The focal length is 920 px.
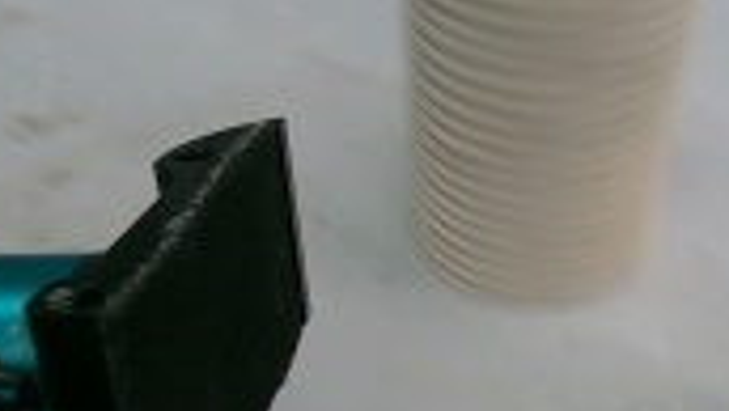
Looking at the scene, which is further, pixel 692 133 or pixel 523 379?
pixel 692 133

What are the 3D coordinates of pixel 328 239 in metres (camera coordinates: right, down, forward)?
(-0.009, 0.010, 0.277)

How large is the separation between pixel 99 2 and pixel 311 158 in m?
0.135

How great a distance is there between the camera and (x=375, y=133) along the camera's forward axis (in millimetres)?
315

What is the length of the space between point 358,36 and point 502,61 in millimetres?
168

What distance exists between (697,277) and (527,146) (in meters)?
0.078

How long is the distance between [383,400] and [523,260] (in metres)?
0.050

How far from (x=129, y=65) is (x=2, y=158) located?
0.060 metres

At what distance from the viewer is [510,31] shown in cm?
19.7

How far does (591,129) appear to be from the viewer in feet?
0.688

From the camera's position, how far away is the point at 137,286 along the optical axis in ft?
0.251

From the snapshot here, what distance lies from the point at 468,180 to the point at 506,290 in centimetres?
3.5

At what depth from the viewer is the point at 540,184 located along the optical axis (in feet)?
0.724

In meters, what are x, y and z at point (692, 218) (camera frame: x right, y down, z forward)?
(0.101, 0.004, 0.273)

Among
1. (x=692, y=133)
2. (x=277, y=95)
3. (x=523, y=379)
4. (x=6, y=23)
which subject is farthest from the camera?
(x=6, y=23)

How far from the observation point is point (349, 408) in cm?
23.0

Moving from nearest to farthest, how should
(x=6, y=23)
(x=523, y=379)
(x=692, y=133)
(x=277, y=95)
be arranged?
(x=523, y=379) → (x=692, y=133) → (x=277, y=95) → (x=6, y=23)

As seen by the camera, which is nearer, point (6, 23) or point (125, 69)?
point (125, 69)

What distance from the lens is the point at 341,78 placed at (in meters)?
0.341

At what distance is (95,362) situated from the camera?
0.237ft

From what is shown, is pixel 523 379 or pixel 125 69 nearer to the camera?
pixel 523 379

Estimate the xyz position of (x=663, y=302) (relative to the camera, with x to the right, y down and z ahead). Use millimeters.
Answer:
(83, 27, 248)

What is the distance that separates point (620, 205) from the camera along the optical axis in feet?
0.755
